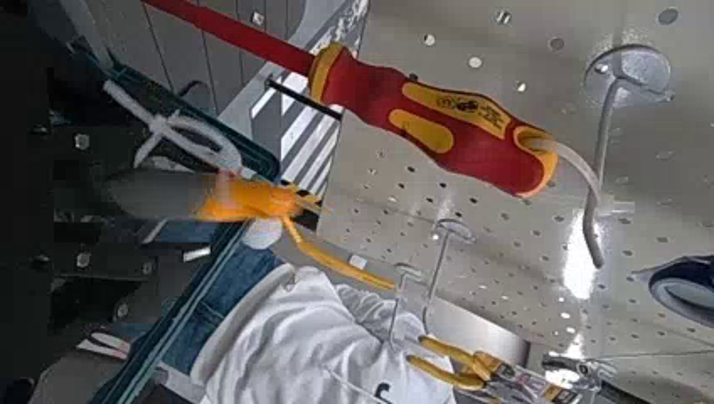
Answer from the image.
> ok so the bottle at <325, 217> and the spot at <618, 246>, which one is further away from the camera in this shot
no bottle visible
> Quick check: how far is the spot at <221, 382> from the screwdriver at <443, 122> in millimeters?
795 mm
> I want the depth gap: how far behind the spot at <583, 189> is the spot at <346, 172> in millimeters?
110 mm
